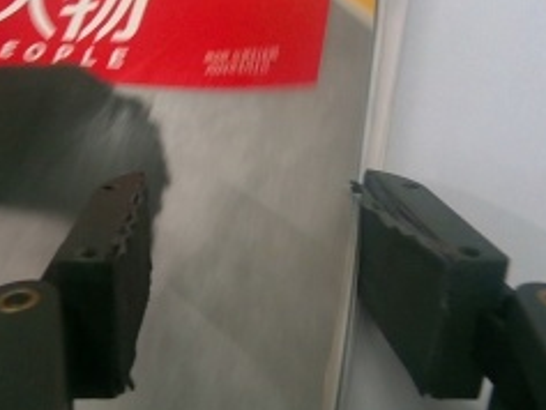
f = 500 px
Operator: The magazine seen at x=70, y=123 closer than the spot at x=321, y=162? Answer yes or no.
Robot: No
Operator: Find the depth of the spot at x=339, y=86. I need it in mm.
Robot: 129
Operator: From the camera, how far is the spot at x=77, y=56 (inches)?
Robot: 5.7
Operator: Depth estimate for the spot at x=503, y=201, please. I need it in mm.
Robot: 114
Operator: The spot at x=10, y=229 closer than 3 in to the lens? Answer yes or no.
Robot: No
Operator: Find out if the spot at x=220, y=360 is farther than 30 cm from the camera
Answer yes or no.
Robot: No
